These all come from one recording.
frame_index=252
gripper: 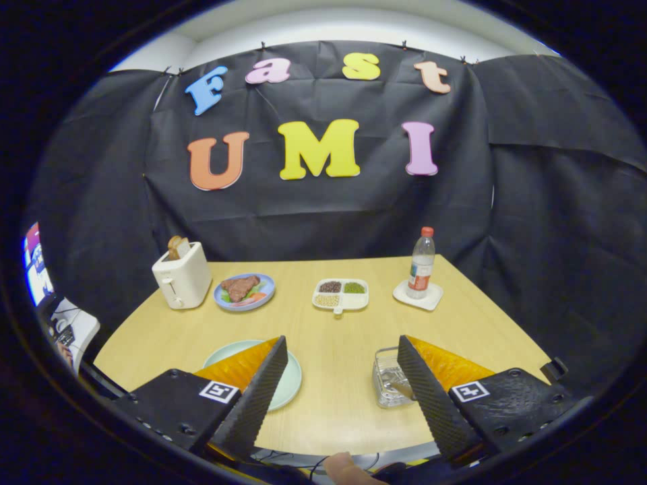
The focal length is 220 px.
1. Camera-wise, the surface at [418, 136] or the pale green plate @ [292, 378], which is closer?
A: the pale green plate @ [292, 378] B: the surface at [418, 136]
A: the pale green plate @ [292, 378]
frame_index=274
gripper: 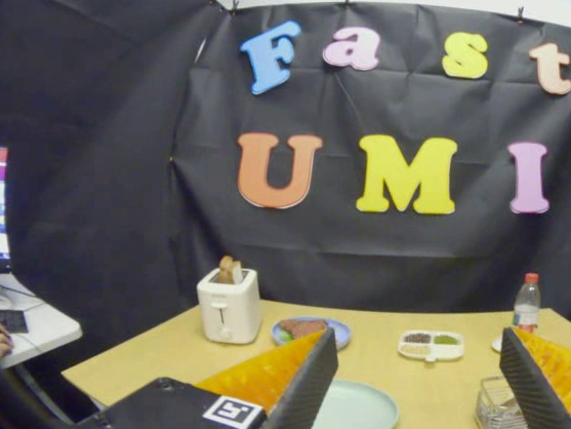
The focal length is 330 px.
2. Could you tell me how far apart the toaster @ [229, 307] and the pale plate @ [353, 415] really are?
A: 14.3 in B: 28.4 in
A: 14.3 in
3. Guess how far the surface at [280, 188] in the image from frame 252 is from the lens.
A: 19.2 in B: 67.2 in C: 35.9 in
C: 35.9 in
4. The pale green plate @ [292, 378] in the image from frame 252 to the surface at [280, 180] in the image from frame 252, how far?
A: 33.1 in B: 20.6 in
A: 33.1 in
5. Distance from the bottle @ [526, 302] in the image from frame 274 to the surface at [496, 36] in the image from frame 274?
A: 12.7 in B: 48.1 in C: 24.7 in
B: 48.1 in
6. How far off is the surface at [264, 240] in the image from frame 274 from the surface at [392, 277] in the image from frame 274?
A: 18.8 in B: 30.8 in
A: 18.8 in
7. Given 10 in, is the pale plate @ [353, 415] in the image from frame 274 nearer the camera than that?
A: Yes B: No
B: No
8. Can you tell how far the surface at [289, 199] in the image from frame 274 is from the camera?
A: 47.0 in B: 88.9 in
A: 47.0 in
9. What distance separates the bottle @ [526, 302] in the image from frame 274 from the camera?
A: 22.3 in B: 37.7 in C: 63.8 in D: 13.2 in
A: 22.3 in
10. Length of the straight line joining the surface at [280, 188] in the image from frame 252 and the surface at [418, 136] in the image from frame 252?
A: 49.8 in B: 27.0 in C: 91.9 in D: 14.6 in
B: 27.0 in
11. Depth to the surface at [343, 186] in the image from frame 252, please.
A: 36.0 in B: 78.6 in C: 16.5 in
A: 36.0 in
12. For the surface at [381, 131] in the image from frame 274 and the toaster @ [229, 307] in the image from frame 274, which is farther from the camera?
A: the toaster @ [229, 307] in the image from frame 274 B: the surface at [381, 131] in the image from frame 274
B: the surface at [381, 131] in the image from frame 274
